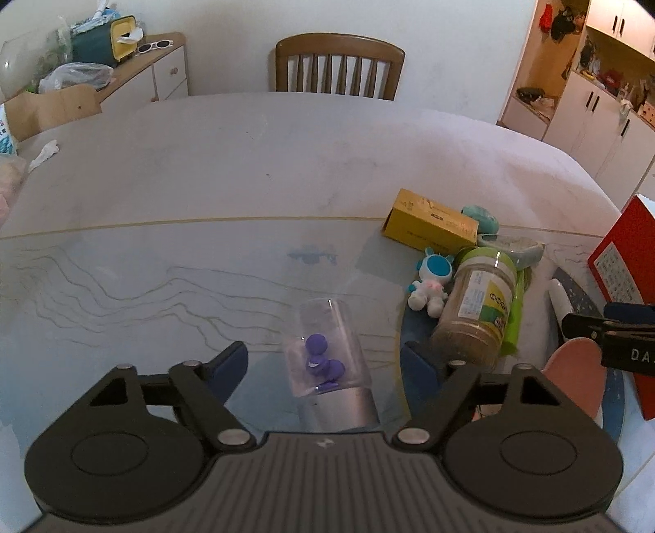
1. Depth of point (109,395) from the viewer in inches? Number only.
2.7
2. what depth is point (522,388) at
(Unit: inches) Number only.
2.9
3. Where along the depth axis is point (260,429), counting from the camera in inches? Number only.
5.8
4. Tell me the distance between the camera and point (539,68). (Unit: inches) Number only.
74.8
5. Which object has the greater depth, point (434,35) or point (337,110)?
point (434,35)
6. Looking at this photo, what's the depth of point (446,125) in inches? Number only.
16.4
7. How far does point (522,388) sit from point (260,429) in inches? Number only.
5.1
8. Say how far point (109,395) is from point (446,125). (Unit: inches) Number only.
20.1
